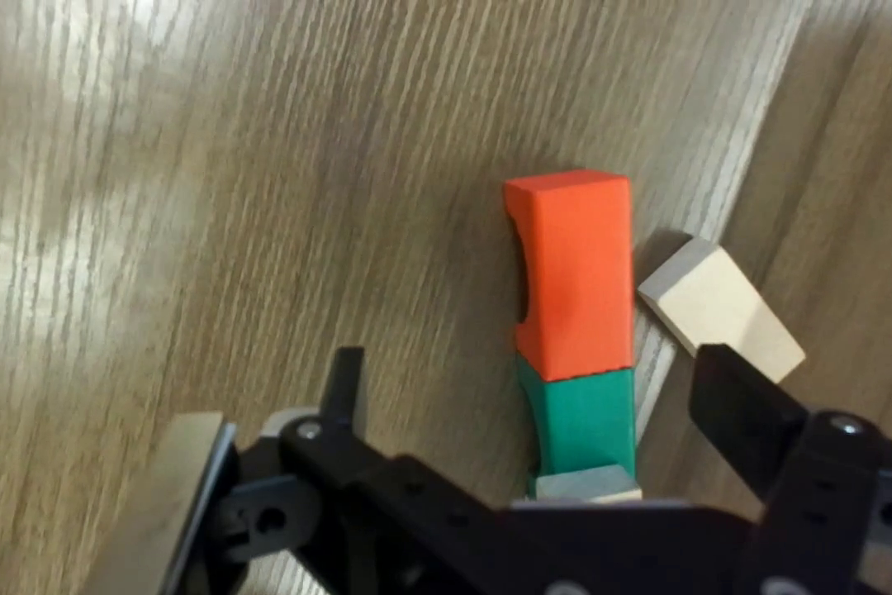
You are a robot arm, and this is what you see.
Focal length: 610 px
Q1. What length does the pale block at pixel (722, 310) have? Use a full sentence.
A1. From one end to the other, the pale block at pixel (722, 310) is roughly 0.064 metres.

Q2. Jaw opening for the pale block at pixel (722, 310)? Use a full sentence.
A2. To fit around the pale block at pixel (722, 310), the fingers should spread 0.031 metres.

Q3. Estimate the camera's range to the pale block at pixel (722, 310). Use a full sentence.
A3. The scene depth at the pale block at pixel (722, 310) is 0.210 metres.

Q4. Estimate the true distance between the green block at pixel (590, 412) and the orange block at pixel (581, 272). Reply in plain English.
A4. Straight-line distance, the green block at pixel (590, 412) to the orange block at pixel (581, 272): 0.047 metres.

